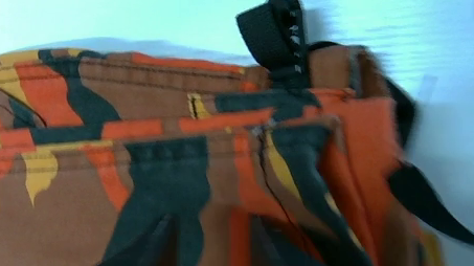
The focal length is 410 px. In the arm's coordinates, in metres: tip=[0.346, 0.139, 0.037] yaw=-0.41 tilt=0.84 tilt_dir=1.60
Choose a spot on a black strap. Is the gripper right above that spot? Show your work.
Black strap: pixel (275, 31)
Spot straight below the gripper: (212, 222)
Gap right in the image ~ 0.023 m
Gap up in the image ~ 0.066 m
Image right, in the arm's axes = (cos(yaw), sin(yaw)) = (cos(-0.41), sin(-0.41)) = (0.917, -0.399)
Image up, in the arm's axes = (-sin(yaw), cos(yaw)) = (0.399, 0.917)
Move = gap right * image right + gap up * image up = 0.023 * (0.917, -0.399) + 0.066 * (0.399, 0.917) = (0.047, 0.051) m
Target = tip + move = (0.346, 0.139) + (0.047, 0.051) = (0.393, 0.190) m
Length of the move = sqrt(0.047**2 + 0.051**2) = 0.069 m
Lined up (within 0.02 m)? 0.069 >= 0.02, so no
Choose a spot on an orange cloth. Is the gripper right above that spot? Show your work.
Orange cloth: pixel (89, 157)
Spot straight below the gripper: (212, 222)
Gap right in the image ~ -0.058 m
Gap up in the image ~ 0.021 m
Image right, in the arm's axes = (cos(yaw), sin(yaw)) = (cos(-0.41), sin(-0.41)) = (0.917, -0.399)
Image up, in the arm's axes = (-sin(yaw), cos(yaw)) = (0.399, 0.917)
Move = gap right * image right + gap up * image up = -0.058 * (0.917, -0.399) + 0.021 * (0.399, 0.917) = (-0.045, 0.042) m
Target = tip + move = (0.346, 0.139) + (-0.045, 0.042) = (0.301, 0.181) m
Length of the move = sqrt((-0.045)**2 + 0.042**2) = 0.062 m
Lined up (within 0.02 m)? 0.062 >= 0.02, so no
